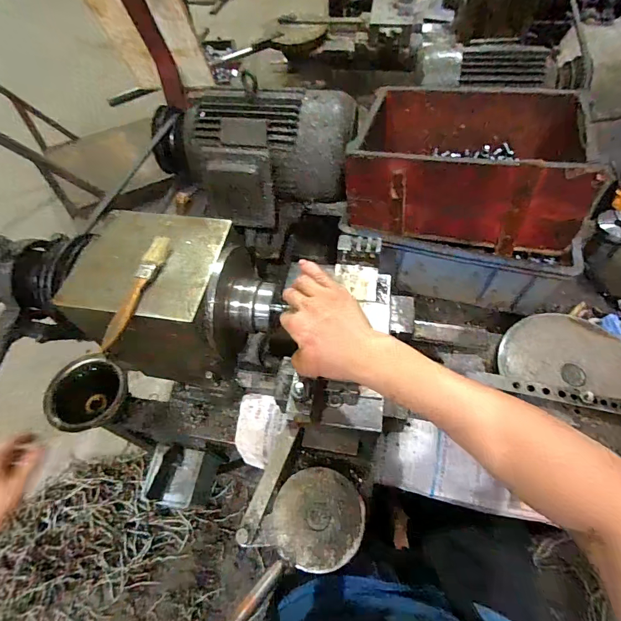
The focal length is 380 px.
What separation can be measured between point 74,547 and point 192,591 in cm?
37.1

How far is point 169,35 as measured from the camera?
76.3cm

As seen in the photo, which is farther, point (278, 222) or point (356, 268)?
point (278, 222)

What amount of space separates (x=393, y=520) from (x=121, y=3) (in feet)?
3.41

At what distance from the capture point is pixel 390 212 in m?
0.62

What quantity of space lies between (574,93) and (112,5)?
858 mm

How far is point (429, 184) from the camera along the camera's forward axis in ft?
1.89

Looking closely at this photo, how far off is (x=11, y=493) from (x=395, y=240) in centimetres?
62.3

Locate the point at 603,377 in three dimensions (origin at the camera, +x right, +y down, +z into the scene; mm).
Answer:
(388, 88, 501)

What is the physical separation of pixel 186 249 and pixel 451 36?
1.11 m

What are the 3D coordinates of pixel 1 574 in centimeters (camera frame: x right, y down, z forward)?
(-90.3, 77.3, 110.6)

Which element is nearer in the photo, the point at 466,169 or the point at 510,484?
the point at 510,484

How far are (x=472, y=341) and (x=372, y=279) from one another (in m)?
0.18

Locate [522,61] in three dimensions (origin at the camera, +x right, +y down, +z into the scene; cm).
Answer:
(43.5, -51.1, 77.5)

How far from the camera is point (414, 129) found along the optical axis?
2.409 feet

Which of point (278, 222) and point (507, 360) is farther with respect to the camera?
point (278, 222)

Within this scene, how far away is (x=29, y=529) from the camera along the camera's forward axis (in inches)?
44.17

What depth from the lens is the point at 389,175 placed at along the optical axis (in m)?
0.58

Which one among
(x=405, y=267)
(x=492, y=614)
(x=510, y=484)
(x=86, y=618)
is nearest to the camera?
(x=510, y=484)

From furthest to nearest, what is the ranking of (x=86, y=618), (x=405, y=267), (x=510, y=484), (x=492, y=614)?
(x=86, y=618) → (x=405, y=267) → (x=492, y=614) → (x=510, y=484)

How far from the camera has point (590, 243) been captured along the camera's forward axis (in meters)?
0.74

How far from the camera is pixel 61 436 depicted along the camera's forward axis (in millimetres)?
1313

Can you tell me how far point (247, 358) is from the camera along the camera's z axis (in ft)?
1.96
